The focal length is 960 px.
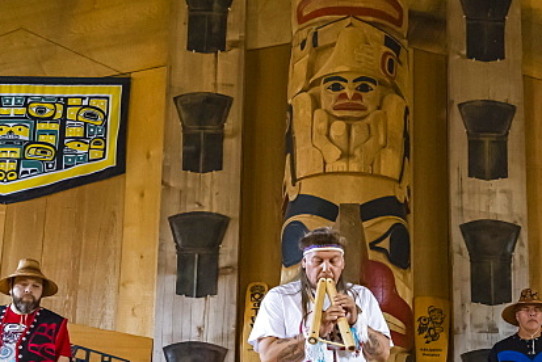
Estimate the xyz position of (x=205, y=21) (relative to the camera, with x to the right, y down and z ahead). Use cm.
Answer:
(-43, -105, 660)

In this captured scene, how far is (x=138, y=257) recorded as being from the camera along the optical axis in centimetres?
620

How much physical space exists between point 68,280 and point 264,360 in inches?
130

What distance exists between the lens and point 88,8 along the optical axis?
273 inches

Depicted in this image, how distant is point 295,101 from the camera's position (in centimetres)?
584

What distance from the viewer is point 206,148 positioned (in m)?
6.27

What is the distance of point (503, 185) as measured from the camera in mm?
6038

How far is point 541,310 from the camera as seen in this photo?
5.07 m

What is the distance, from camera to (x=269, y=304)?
3.29 meters

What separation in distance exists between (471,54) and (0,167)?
3.19 meters

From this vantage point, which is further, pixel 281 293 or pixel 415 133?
pixel 415 133

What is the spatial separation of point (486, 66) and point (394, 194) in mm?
1371

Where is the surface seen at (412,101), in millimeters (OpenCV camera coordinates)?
(932, -517, 6301)

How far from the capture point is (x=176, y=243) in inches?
238

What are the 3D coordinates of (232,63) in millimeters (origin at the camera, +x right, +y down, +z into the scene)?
(-243, -766, 6477)

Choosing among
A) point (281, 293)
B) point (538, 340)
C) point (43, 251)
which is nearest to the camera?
point (281, 293)

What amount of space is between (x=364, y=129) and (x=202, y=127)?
1226 mm

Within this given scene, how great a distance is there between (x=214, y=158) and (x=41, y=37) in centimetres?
159

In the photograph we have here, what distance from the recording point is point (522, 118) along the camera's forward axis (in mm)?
6256

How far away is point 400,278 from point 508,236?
0.96 meters

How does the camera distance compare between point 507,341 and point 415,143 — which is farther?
point 415,143

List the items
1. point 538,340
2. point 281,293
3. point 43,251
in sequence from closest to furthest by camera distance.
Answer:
point 281,293, point 538,340, point 43,251

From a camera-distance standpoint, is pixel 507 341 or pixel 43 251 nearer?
pixel 507 341
